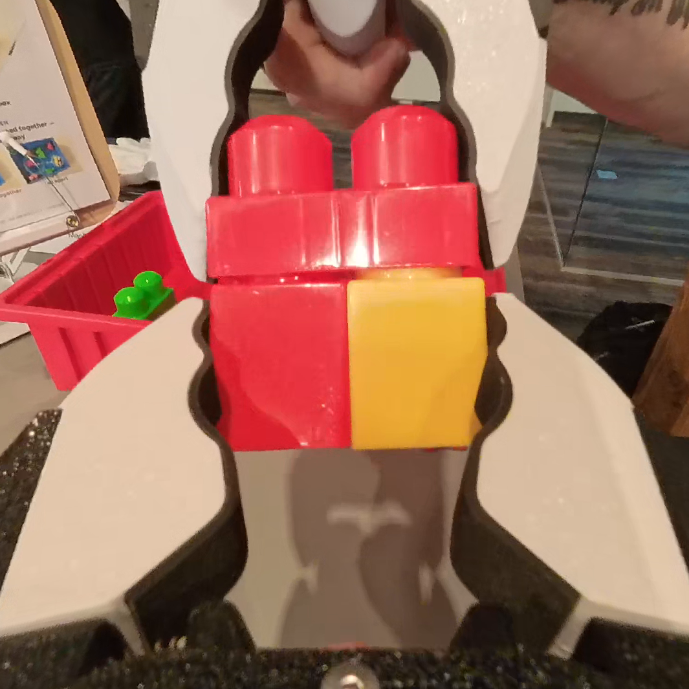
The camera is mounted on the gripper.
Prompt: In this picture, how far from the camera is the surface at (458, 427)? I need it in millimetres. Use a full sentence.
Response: The distance from the camera to the surface at (458, 427) is 119 mm.

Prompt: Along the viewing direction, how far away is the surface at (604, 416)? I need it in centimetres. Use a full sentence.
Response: The depth of the surface at (604, 416) is 8.6 cm.

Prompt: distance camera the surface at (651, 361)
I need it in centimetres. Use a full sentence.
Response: The depth of the surface at (651, 361) is 104.9 cm.

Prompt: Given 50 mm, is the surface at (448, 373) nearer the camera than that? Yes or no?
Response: No

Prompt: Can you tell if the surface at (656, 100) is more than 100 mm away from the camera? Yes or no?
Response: Yes

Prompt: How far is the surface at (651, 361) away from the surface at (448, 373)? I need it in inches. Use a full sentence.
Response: The distance from the surface at (651, 361) to the surface at (448, 373) is 43.9 in.

